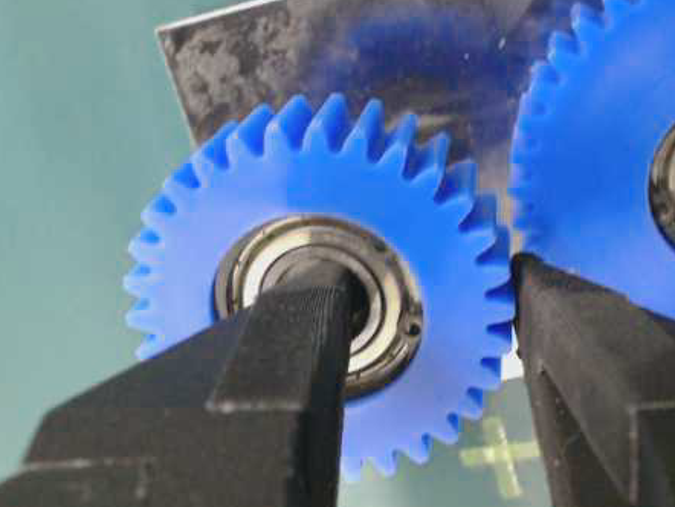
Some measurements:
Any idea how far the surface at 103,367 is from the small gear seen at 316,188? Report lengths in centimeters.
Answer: About 13.3 cm.
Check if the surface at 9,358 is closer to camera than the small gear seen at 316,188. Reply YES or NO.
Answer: NO.
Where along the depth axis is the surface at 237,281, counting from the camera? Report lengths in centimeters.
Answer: It's about 16.9 cm away.
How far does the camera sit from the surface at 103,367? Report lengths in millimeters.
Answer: About 273 mm.
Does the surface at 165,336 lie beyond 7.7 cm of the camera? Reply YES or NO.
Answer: YES.
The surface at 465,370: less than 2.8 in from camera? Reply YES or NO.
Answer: NO.
